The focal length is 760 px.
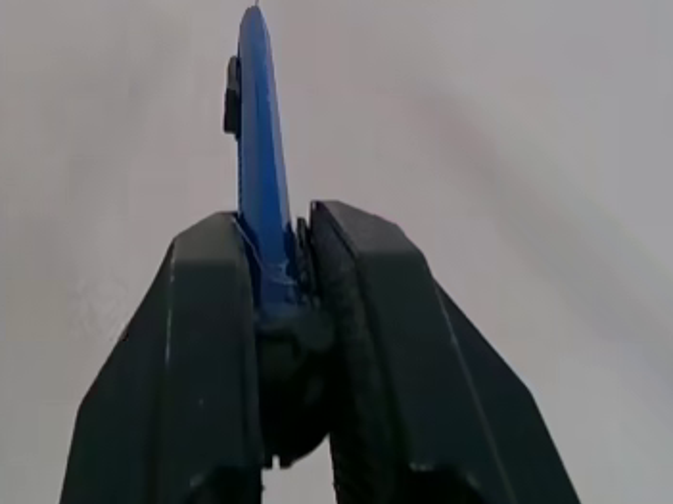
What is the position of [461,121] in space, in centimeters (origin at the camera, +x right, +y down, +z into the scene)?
(3.8, -4.1, 24.3)

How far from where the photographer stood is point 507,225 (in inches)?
8.91

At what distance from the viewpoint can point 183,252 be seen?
7.8 cm

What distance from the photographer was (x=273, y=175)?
0.100 meters

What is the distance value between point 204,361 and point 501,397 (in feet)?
0.084

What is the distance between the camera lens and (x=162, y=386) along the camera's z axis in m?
0.063

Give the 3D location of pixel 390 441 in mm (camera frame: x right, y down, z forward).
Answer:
(4, 15, 62)

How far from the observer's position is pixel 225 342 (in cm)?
6.6

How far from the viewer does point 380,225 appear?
8.6cm

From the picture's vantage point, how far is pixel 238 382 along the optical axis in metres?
0.063

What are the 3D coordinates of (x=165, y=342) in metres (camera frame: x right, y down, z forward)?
(-0.015, 0.008, 0.066)

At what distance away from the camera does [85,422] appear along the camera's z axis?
0.206ft

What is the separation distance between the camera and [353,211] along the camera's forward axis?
91 mm
